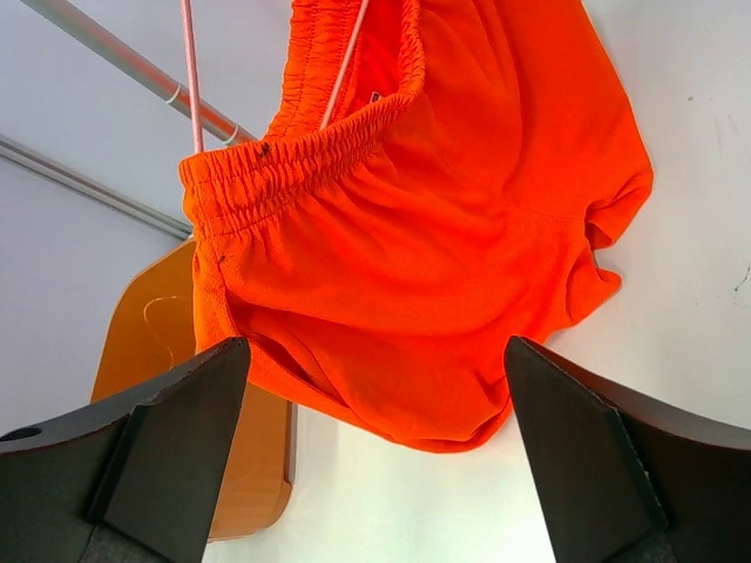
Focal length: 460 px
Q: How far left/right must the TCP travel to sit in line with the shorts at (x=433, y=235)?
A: right 0.043m
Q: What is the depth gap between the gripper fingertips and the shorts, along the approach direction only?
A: 0.177m
